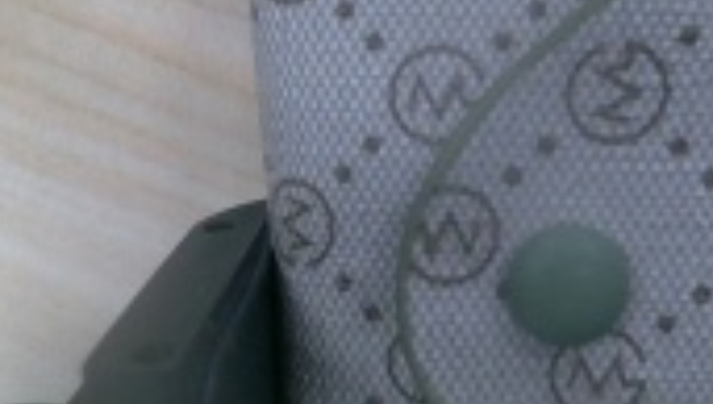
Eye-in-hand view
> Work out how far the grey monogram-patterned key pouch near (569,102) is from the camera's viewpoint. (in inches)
2.5
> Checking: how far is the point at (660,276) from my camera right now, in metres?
0.064
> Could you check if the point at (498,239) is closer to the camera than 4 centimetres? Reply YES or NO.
NO
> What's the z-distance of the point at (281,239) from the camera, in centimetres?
7.8
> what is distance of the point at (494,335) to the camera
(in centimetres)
6.7
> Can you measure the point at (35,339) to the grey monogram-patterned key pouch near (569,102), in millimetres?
83
